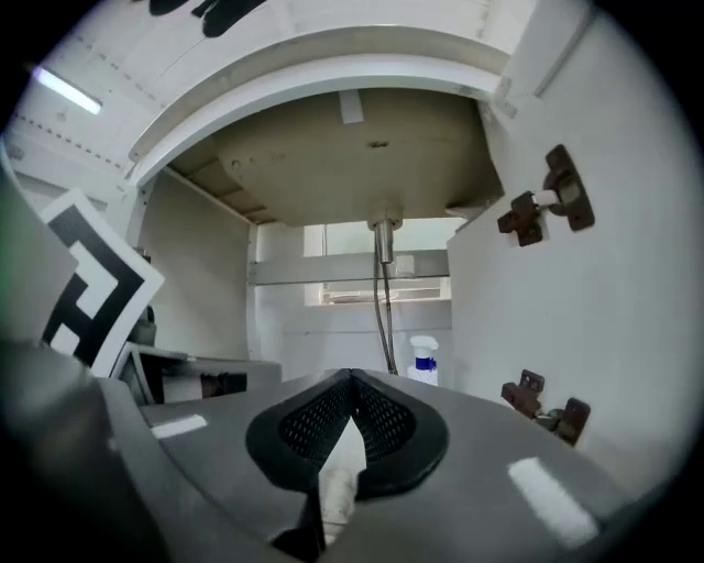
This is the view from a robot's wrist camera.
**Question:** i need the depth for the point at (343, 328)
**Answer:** The depth is 0.537 m.

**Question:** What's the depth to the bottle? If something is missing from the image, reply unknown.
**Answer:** 0.212 m.

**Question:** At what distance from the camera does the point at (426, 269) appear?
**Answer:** About 0.477 m.

